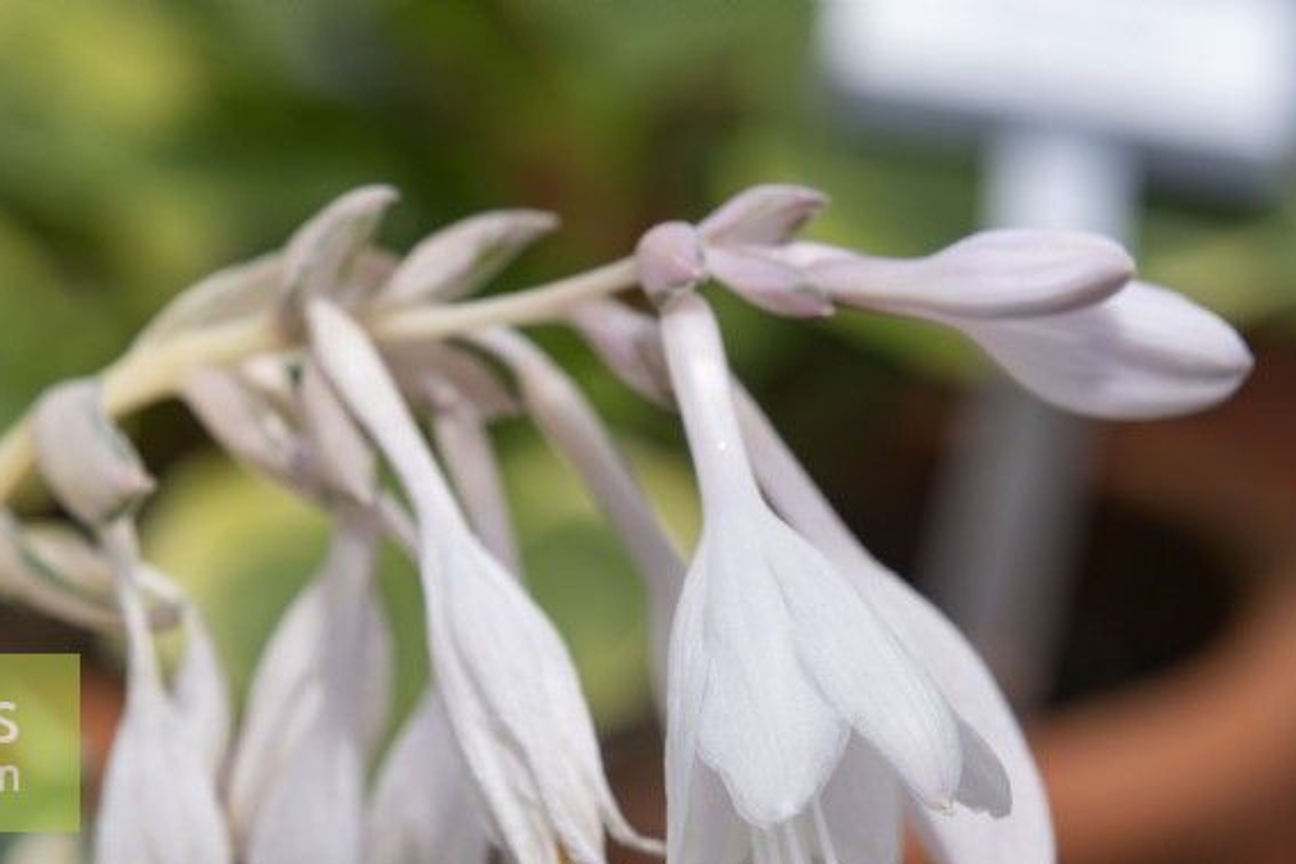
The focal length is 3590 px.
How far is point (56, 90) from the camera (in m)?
0.575
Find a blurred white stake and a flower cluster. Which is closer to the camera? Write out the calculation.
Blurred white stake: at (1025, 437), depth ≈ 48.3 cm
Flower cluster: at (506, 700), depth ≈ 21.6 cm
Comparison: 21.6 < 48.3
Closer to the camera: flower cluster
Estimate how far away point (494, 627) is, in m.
0.218
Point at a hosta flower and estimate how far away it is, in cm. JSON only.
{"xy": [778, 673], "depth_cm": 20.6}
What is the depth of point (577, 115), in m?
0.553
